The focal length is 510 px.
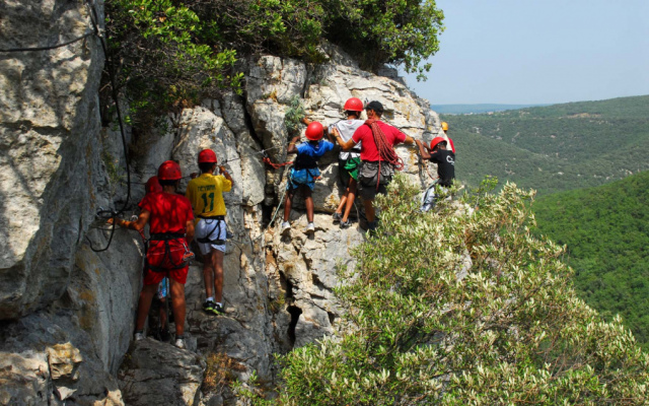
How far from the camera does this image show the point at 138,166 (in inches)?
335

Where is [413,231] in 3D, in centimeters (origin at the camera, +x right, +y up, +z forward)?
(114, -37, 654)

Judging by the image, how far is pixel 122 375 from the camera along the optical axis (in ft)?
21.7

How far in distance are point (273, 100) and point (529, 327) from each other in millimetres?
6448

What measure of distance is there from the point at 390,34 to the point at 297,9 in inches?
112

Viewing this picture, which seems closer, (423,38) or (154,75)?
(154,75)

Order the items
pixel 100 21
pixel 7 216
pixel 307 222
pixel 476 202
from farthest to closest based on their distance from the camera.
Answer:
pixel 307 222 > pixel 476 202 > pixel 100 21 > pixel 7 216

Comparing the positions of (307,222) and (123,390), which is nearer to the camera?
(123,390)

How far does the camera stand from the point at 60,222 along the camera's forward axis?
504cm

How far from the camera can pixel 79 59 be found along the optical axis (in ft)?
15.0

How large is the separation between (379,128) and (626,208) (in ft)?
178

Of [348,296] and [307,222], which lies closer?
[348,296]

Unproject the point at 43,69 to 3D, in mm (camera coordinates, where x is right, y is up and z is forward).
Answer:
(-2420, 1147, 4371)

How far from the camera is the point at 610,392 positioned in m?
5.95

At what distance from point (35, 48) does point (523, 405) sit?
584 cm

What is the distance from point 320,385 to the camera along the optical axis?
228 inches

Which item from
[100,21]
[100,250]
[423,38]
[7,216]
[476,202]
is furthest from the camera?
[423,38]

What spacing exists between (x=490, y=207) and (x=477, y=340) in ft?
6.88

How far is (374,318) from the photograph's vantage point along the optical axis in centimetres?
605

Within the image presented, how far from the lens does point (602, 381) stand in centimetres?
617

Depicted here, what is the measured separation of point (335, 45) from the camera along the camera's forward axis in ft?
40.8

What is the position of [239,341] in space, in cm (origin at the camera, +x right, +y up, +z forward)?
(-140, -228, 838)

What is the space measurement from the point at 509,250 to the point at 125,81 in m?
5.91
